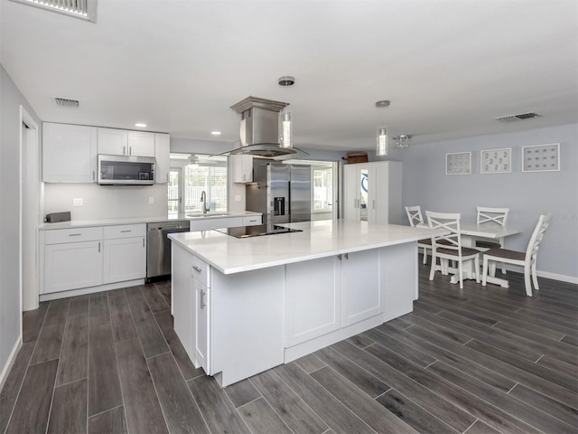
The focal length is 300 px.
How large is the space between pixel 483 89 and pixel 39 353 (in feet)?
14.4

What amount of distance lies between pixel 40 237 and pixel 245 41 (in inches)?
132

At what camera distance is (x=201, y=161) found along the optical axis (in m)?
5.78

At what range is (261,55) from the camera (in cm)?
202

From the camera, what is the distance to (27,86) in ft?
8.40

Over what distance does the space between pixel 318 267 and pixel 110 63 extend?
213 cm

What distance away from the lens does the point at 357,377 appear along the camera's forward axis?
2.10m

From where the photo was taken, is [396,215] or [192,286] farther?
[396,215]

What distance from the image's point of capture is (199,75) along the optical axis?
237cm

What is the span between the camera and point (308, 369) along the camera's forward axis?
2.21m

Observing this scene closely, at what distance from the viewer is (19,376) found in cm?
208

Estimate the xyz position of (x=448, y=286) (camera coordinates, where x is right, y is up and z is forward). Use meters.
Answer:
(2.16, -0.94, 4.07)

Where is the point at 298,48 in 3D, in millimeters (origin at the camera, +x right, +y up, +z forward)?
(60, 1074, 1919)

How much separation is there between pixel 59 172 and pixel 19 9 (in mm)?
2934

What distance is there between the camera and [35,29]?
1695 mm

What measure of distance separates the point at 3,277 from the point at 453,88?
3.87 m

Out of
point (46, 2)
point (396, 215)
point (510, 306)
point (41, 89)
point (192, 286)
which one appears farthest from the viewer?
point (396, 215)

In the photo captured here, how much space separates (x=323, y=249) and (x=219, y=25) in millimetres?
1538

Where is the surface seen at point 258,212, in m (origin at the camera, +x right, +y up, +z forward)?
(-0.57, 0.09, 5.62)

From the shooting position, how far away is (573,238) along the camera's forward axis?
4.20 meters

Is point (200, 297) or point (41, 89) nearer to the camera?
point (200, 297)

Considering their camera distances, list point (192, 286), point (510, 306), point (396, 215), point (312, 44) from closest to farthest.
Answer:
point (312, 44) → point (192, 286) → point (510, 306) → point (396, 215)

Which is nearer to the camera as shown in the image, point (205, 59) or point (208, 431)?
point (208, 431)
